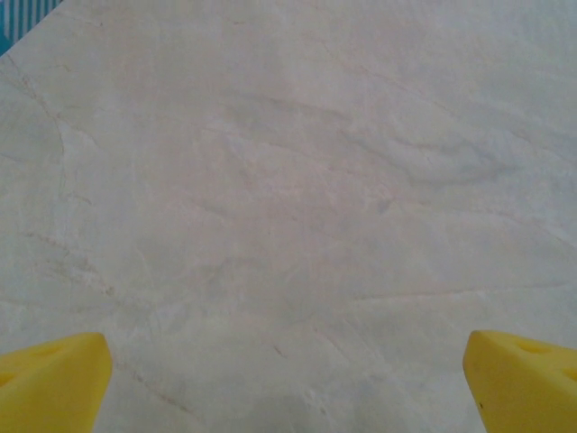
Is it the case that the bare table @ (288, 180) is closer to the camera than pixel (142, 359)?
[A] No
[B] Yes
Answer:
A
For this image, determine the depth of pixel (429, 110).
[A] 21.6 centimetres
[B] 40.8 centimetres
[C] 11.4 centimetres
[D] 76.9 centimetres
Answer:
A
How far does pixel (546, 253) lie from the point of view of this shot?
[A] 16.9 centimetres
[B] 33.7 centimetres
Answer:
A
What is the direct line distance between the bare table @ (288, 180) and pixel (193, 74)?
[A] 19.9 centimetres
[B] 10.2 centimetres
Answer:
B
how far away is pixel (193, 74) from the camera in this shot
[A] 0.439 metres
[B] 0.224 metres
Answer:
B
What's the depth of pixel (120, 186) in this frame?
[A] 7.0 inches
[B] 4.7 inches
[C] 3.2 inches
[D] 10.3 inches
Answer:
A
